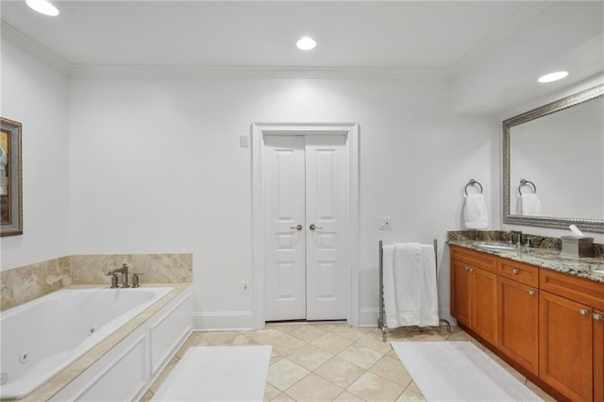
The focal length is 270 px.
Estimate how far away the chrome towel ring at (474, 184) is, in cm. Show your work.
Opposite edges: (463, 187), (482, 187)
True size ≈ 19.6 cm
Size in the image = 482 - 463 = 19 px
Distance = focal length · true size / size in the image = 270 · 19.6 / 19 = 278.5 cm
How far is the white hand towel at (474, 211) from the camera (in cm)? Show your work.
Opposite edges: (476, 193), (476, 229)
True size ≈ 35.6 cm
Size in the image = 229 - 193 = 36 px
Distance = focal length · true size / size in the image = 270 · 35.6 / 36 = 267.0 cm
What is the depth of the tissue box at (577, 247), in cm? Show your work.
Opposite edges: (561, 245), (593, 247)
True size ≈ 23.0 cm
Size in the image = √((593 - 561)² + (247 - 245)²) = 32 px
Distance = focal length · true size / size in the image = 270 · 23.0 / 32 = 194.1 cm
